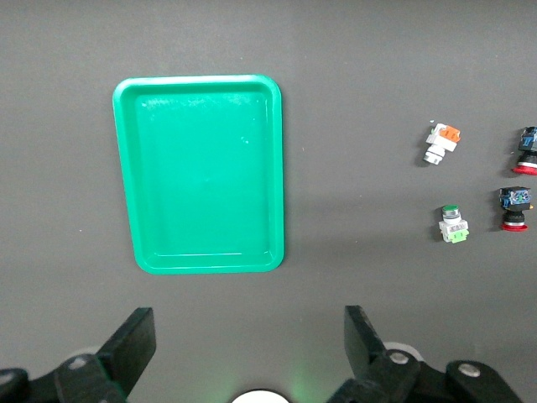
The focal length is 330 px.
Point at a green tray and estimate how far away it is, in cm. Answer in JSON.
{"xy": [200, 138], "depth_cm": 54.7}
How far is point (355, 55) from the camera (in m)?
0.518
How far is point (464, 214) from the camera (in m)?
0.590
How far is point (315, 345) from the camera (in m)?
0.658
